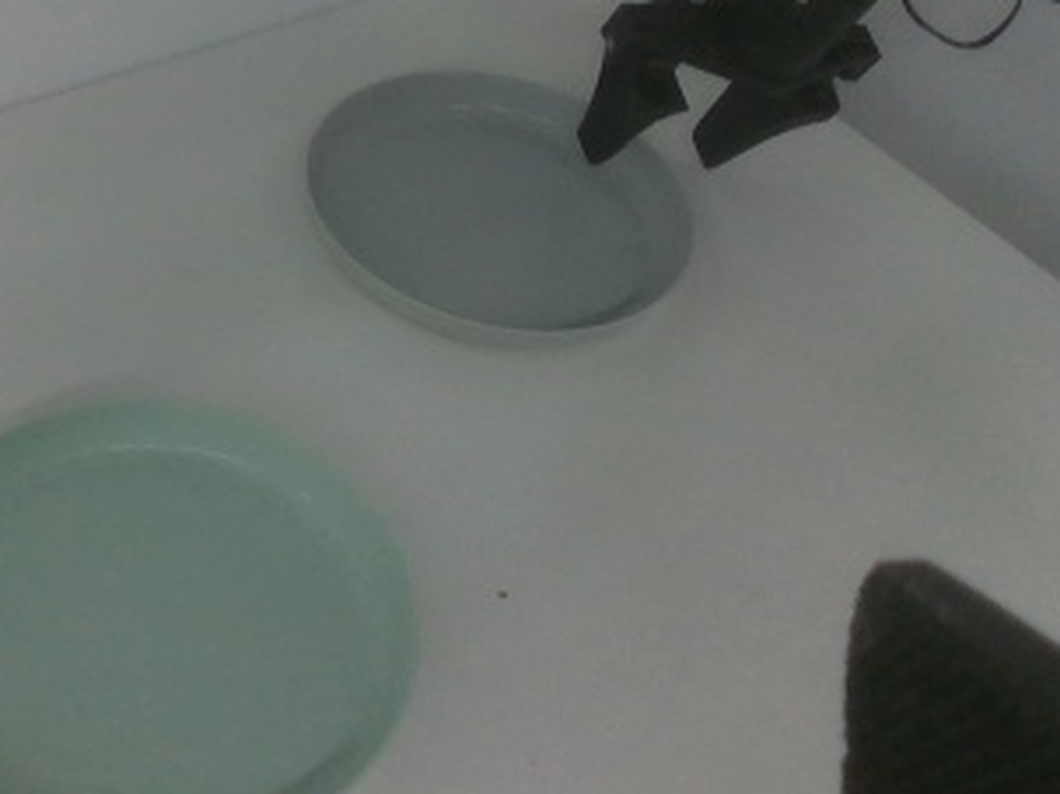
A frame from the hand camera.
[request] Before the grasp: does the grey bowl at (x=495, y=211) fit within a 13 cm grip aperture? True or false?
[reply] false
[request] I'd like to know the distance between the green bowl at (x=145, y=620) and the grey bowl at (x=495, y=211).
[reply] 27.3 cm
